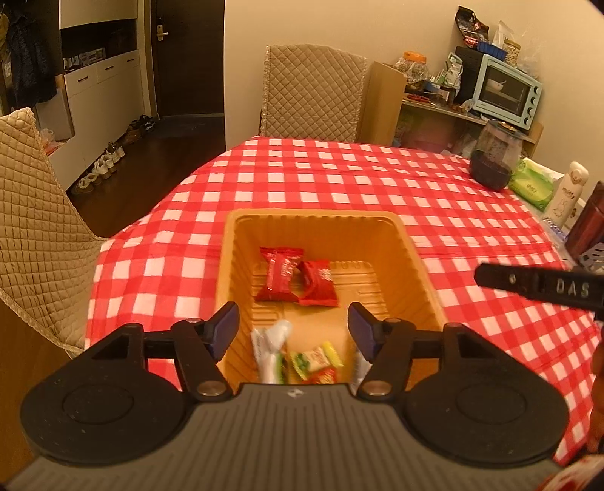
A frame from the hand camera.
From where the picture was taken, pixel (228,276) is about 26.0 centimetres away.
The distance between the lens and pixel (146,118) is 253.6 centimetres.
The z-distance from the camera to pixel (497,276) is 16.6 centimetres.
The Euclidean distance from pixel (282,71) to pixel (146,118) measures 224.5 centimetres.
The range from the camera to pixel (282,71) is 101.5 centimetres.
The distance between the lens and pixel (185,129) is 255.4 centimetres.
